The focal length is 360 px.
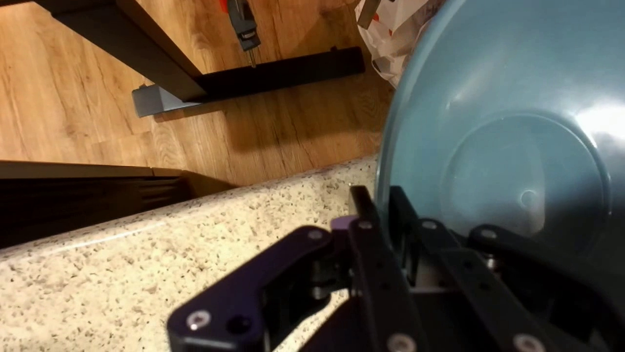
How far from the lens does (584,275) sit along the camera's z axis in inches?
3.81

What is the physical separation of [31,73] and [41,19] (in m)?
0.16

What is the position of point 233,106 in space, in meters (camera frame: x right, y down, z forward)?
(-0.245, -0.212, 1.086)

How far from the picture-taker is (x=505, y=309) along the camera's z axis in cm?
8.1

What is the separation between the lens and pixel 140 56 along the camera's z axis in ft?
1.99

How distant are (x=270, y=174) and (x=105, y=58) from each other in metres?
0.59

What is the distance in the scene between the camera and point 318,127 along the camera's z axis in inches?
43.50

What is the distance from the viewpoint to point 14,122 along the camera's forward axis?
1045 mm

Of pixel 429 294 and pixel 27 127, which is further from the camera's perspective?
pixel 27 127

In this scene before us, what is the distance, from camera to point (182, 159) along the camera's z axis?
108.0cm

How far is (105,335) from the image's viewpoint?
0.26 metres

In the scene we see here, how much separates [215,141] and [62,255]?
2.793ft

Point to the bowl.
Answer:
(508, 147)

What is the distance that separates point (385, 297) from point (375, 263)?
0.045 feet

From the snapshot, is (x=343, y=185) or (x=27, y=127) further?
(x=27, y=127)

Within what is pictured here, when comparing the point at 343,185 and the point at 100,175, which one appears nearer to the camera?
the point at 343,185

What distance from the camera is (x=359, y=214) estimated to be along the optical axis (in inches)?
5.29

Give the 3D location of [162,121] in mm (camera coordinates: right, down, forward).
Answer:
(-456, -167, 1073)

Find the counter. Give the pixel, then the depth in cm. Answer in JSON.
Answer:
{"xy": [122, 274], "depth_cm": 26.1}
